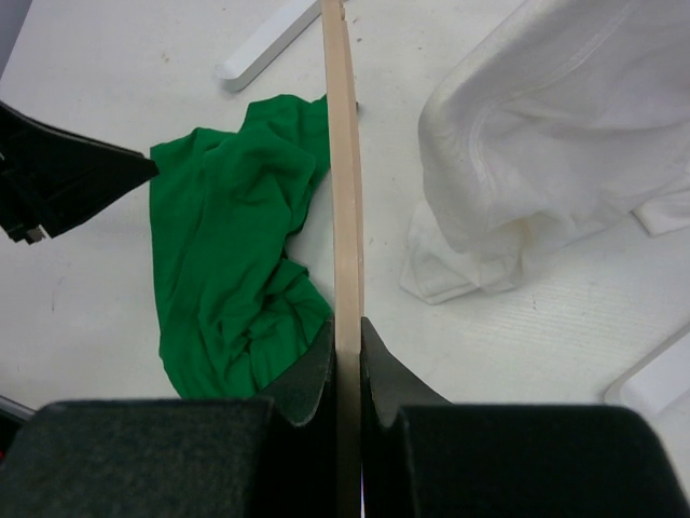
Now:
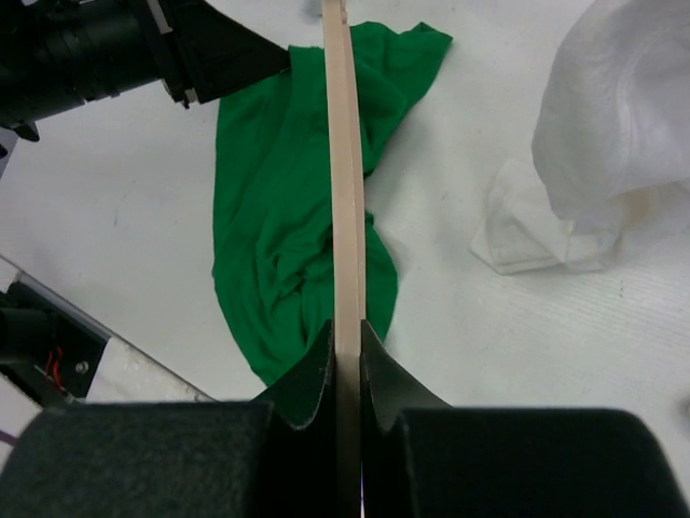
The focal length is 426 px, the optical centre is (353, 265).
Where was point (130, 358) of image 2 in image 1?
hidden
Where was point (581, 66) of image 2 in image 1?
[434, 139]
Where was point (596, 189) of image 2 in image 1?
[475, 227]
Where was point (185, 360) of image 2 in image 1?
hidden
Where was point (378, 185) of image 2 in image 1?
[307, 239]
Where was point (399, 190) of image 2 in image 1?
[329, 241]
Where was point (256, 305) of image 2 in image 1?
[206, 370]
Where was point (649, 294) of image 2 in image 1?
[557, 302]
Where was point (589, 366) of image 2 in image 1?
[519, 375]
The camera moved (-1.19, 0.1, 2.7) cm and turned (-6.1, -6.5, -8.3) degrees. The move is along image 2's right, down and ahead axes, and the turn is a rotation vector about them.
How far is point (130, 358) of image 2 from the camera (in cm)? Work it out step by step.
Match in image 1: hidden, so can't triangulate
Depth ≈ 46.8 cm
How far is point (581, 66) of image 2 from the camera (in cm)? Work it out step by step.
Match in image 1: (434, 139)
Lens distortion: small
Corrected for the turn = (434, 139) rotated by (6.1, 6.5, 8.3) degrees = (512, 101)
Disparity in x = 512 - 581 = -69 px
Pixels from centre = 512 - 353 = 159 px
Depth = (focal length × move right - pixels from centre × move ahead) / disparity = (426 × (-1.19) - 159 × 2.7) / (-69) = (-506.94 - 429.3) / (-69) = -936.24 / (-69) = 13.6 cm
